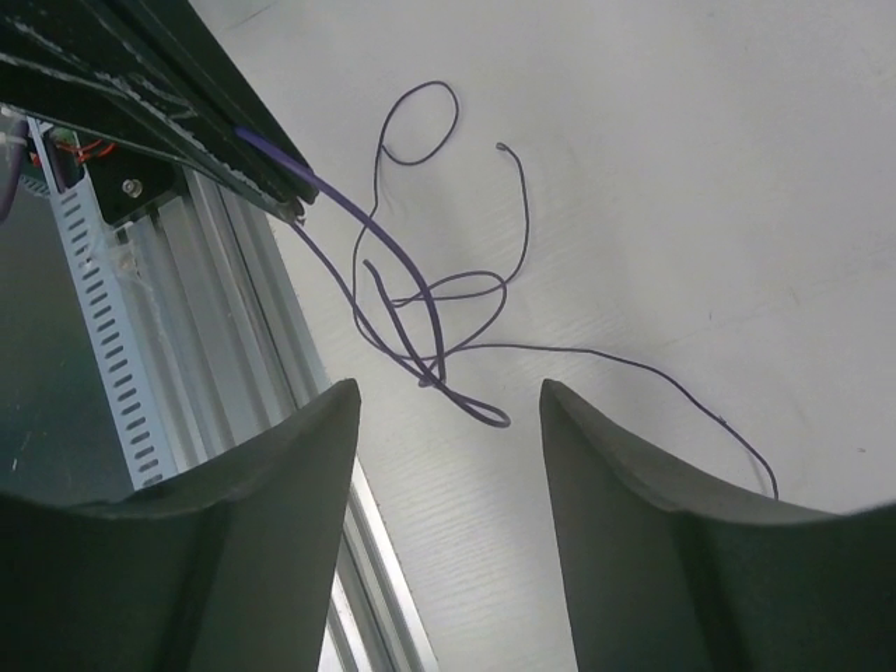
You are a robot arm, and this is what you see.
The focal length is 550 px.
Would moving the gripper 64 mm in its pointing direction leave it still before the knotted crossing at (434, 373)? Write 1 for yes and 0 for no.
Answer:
1
